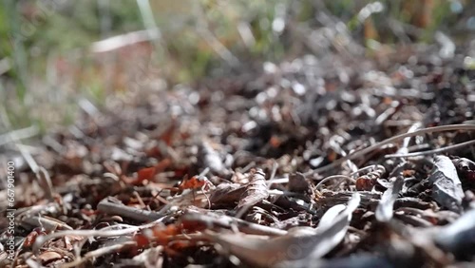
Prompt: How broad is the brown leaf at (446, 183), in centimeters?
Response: 1.1 cm

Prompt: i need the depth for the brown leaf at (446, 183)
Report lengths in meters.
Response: 0.306 m

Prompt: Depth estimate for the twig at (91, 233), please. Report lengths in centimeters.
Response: 29.1 cm

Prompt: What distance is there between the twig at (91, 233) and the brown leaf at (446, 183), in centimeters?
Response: 14.3 cm

